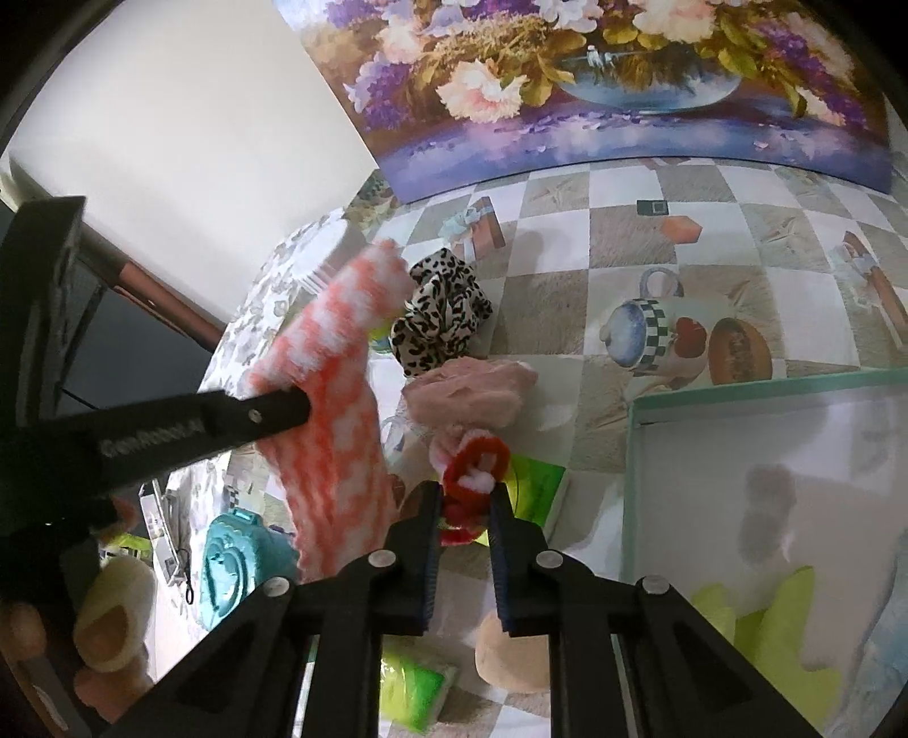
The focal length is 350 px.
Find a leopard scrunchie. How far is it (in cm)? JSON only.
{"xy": [440, 324], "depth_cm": 19.9}
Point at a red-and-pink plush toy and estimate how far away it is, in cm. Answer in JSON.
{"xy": [474, 460], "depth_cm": 12.4}
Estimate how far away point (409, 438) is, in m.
0.225
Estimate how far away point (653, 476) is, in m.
0.143
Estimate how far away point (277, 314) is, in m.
0.423
